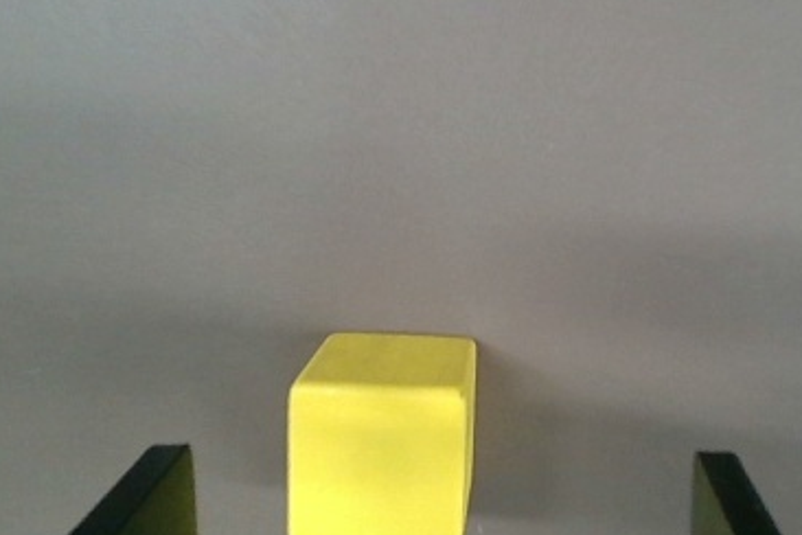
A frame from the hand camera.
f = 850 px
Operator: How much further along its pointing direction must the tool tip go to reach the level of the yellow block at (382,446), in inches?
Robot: 2.7
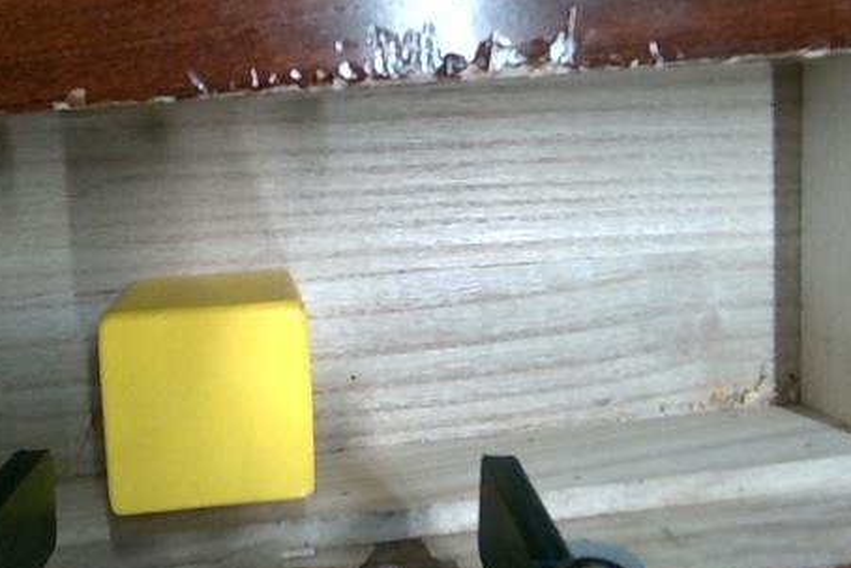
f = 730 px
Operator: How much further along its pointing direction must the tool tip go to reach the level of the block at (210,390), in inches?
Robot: 0.3
